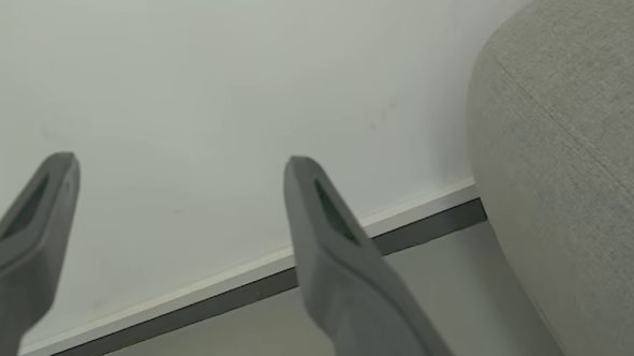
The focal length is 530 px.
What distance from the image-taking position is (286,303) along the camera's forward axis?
0.78 m

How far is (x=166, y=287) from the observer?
767 mm

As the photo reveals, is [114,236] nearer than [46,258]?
No

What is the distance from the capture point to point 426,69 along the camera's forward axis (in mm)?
618

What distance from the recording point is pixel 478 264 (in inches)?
28.23

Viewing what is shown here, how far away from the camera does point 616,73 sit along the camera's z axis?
34.5 centimetres

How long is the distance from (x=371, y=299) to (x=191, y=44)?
52.0 cm

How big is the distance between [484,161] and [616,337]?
0.604 feet

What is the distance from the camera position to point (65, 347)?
0.80m

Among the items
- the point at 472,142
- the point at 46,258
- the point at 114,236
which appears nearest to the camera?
the point at 46,258

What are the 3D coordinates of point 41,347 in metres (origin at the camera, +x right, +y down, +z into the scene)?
(-0.437, 0.278, 0.780)

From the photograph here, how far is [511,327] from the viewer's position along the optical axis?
64.2 centimetres

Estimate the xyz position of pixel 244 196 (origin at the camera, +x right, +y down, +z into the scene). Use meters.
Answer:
(-0.096, 0.025, 0.687)

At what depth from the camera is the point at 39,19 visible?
50.8cm

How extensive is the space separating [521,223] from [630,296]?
0.393 feet

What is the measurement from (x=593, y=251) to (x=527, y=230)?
8.0cm

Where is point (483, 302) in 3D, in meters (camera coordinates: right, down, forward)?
(0.185, 0.143, 0.677)

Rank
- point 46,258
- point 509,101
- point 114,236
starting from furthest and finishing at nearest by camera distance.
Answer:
point 114,236, point 509,101, point 46,258

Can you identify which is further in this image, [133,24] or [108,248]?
[108,248]

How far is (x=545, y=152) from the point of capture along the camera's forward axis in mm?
369

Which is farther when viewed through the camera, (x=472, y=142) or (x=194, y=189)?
(x=194, y=189)

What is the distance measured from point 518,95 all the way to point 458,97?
243mm

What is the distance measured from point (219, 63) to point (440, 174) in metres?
0.31
